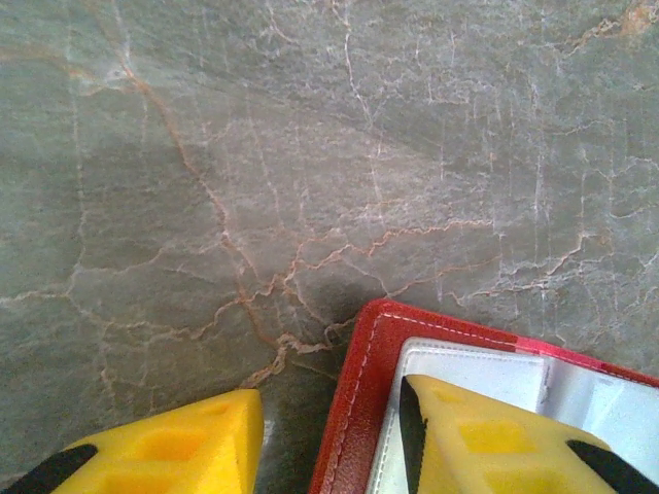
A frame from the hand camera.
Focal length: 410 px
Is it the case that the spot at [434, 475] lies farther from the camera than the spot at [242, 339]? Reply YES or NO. NO
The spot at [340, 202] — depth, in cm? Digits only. 9.7
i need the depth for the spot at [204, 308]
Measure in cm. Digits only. 8.7
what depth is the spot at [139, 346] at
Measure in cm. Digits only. 8.3
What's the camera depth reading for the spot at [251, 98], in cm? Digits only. 8.5
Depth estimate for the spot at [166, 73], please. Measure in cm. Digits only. 7.8
